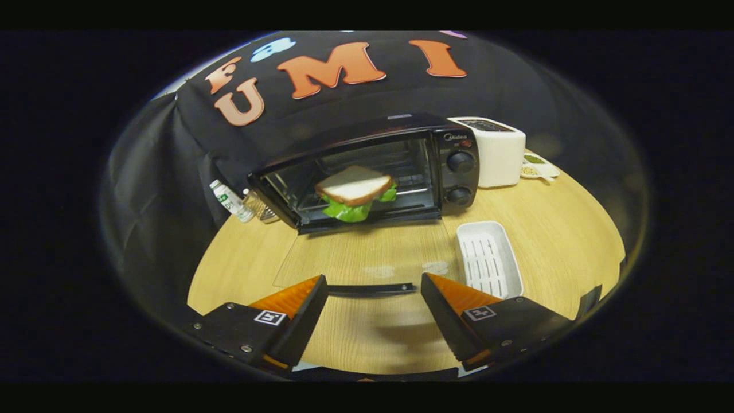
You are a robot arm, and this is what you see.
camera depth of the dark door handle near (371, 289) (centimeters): 26.0
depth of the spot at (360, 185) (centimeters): 29.0
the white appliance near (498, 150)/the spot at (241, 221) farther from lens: spot at (241, 221)
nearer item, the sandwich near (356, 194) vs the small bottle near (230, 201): sandwich
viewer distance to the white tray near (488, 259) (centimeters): 24.0
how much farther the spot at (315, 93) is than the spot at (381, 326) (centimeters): 30.6
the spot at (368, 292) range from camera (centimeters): 26.0
